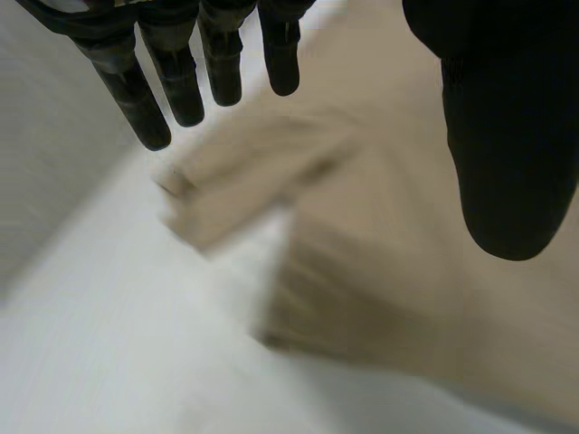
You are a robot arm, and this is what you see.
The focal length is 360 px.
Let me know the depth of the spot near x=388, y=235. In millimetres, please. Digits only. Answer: 259
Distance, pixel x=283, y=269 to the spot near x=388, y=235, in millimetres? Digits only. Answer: 90
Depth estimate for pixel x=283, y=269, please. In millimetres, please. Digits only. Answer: 295
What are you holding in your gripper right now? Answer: I'm not holding anything.
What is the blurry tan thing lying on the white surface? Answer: It looks like a piece of cloth, possibly a garment.
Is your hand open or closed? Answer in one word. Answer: Open
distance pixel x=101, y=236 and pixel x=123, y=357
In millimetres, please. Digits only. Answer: 266
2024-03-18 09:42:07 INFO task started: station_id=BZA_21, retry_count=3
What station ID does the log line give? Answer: BZA_21
